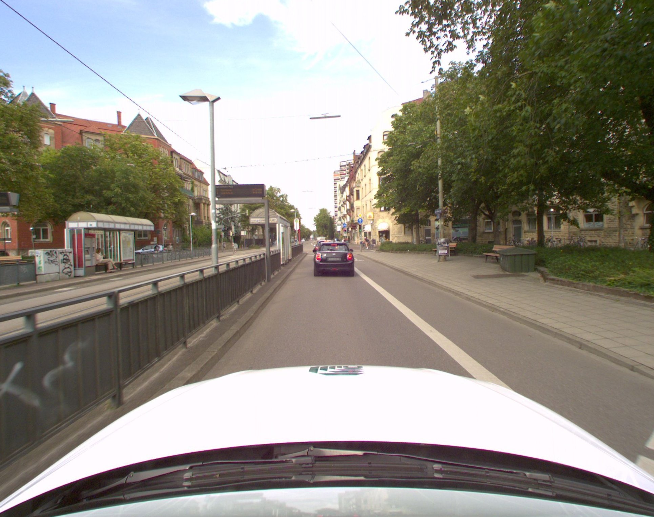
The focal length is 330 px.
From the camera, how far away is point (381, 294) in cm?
910

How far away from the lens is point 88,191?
101ft

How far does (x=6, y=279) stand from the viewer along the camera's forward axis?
1236cm

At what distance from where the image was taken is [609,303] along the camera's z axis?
6.47 metres

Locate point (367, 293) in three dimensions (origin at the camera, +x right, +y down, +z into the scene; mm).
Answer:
(1140, 956, 9272)

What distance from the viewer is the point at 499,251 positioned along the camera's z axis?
13.0m

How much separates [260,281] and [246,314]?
3515 mm

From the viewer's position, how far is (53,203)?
27095mm

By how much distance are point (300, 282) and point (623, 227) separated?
27.7 m

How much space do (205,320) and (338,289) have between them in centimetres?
544

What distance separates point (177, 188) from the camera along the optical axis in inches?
1693

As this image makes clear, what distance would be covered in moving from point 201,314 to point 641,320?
6.99 m

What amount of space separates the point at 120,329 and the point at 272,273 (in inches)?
365

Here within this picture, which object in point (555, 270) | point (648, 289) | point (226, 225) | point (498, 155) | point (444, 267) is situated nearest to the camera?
point (648, 289)

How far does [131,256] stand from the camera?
66.0 ft

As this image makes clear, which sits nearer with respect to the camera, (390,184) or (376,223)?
(390,184)

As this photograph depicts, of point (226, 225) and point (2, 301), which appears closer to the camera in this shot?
point (2, 301)

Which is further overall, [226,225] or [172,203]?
[226,225]

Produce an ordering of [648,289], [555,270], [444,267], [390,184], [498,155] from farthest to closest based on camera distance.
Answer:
[390,184] > [444,267] > [498,155] > [555,270] > [648,289]

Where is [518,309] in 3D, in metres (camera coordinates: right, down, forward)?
(3.88, 1.01, 6.68)

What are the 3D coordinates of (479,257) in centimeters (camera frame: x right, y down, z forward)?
(867, -7, 1858)

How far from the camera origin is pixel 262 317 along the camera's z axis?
21.4ft

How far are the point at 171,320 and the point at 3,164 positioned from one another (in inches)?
1079
